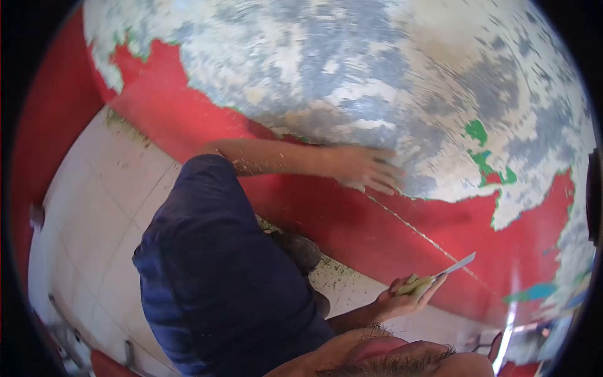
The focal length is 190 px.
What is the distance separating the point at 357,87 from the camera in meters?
0.256

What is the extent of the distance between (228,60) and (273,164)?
0.240 metres

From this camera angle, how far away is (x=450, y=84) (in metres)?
0.173

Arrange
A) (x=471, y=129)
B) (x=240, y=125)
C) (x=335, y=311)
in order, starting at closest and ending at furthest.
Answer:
(x=471, y=129)
(x=240, y=125)
(x=335, y=311)

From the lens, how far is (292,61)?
0.258 metres

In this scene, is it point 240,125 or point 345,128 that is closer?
point 345,128

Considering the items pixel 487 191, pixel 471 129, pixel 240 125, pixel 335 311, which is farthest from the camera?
pixel 335 311

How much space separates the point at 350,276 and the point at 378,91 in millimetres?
965

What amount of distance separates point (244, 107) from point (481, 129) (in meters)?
0.467

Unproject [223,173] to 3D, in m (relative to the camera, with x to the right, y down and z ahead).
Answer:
(-0.118, -0.033, 0.254)

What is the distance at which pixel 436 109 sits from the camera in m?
0.216

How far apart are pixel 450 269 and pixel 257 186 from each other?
836 millimetres

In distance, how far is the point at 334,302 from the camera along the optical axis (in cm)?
90.9

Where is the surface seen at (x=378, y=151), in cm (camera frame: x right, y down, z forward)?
(13.2, -8.3, 33.3)

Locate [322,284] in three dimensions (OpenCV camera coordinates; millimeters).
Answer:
(83, 457, 931)

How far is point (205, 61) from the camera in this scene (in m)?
0.304

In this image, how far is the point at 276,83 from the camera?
307 millimetres

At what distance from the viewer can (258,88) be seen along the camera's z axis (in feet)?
1.079

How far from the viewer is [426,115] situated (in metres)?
0.234

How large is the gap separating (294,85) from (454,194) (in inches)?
14.86

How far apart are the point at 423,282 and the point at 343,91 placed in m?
0.369

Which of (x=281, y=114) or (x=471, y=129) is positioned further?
(x=281, y=114)
